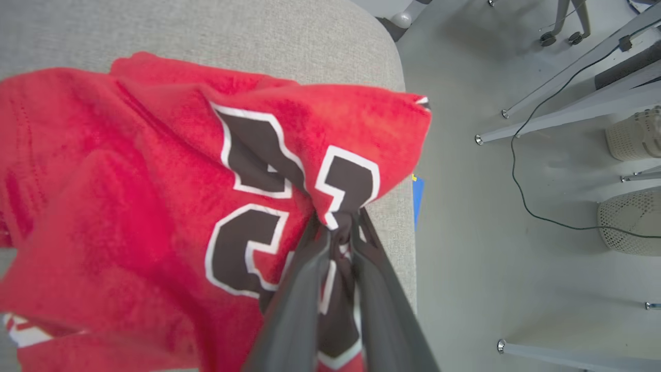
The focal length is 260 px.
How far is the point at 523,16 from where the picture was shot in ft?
4.938

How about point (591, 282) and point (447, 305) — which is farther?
point (591, 282)

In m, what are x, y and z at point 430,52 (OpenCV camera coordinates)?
(0.466, -0.611, 1.148)

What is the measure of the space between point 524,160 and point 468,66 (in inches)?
21.18

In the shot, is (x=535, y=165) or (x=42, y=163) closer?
(x=42, y=163)

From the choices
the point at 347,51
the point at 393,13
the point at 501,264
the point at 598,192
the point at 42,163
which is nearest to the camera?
the point at 42,163

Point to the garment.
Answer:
[129, 181]

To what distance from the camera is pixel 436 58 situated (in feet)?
3.783

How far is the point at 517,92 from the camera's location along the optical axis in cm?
131.5

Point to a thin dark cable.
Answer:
(521, 191)

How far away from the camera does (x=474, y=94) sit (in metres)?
1.193

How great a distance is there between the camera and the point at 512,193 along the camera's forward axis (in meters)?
1.149

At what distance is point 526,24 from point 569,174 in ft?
3.133

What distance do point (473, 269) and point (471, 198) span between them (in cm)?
28.7

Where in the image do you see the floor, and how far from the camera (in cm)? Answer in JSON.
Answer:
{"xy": [490, 233], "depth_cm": 105.5}

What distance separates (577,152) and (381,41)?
5.831 ft

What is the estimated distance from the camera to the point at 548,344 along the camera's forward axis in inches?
40.76

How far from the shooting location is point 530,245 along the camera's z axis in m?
1.124

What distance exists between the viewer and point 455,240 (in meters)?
0.985

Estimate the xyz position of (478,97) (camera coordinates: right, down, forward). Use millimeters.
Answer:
(716, -421, 1198)
